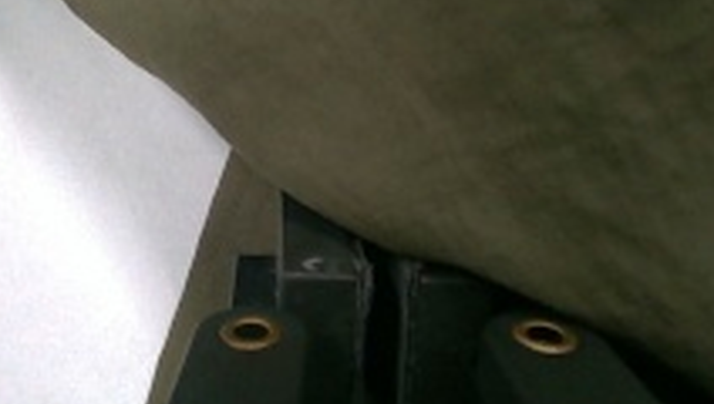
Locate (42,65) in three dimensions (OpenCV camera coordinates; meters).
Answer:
(-0.056, -0.024, 0.124)

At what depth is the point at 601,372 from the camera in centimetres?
6.6

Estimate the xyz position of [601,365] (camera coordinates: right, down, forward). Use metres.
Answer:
(0.021, 0.014, 0.067)

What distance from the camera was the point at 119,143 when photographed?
0.395ft

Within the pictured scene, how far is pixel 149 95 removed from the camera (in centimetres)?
12.4

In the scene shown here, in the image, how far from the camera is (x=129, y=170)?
4.68 inches

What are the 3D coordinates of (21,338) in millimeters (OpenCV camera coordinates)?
(-51, 21, 108)

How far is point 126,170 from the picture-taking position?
11.9cm

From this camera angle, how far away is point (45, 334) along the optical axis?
0.109 metres

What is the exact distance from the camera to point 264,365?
0.065 meters

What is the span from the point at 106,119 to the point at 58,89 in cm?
1.1

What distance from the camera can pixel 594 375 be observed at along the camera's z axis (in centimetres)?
6.6

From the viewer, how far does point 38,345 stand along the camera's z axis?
0.108 m

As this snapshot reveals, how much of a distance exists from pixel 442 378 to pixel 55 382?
2.41 inches

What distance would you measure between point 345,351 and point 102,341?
0.048 m
